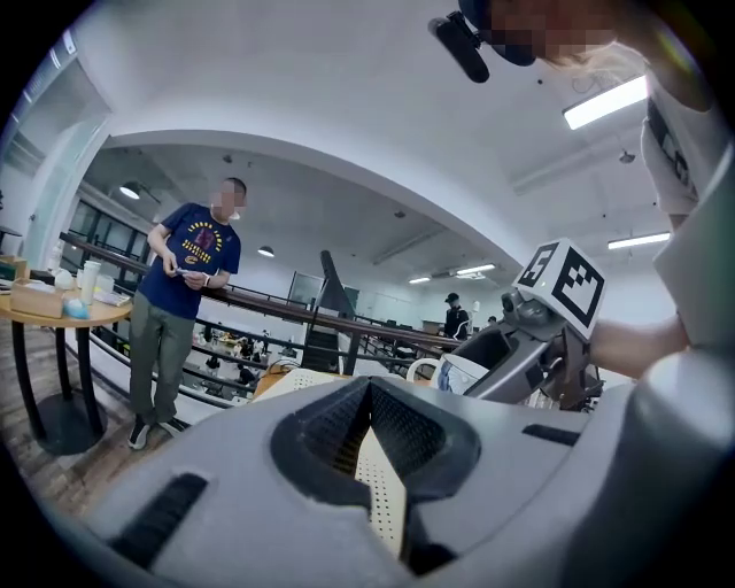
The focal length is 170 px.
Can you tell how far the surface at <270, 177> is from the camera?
283 cm
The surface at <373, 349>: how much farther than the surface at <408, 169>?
277 cm
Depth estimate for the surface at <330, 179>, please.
286 cm
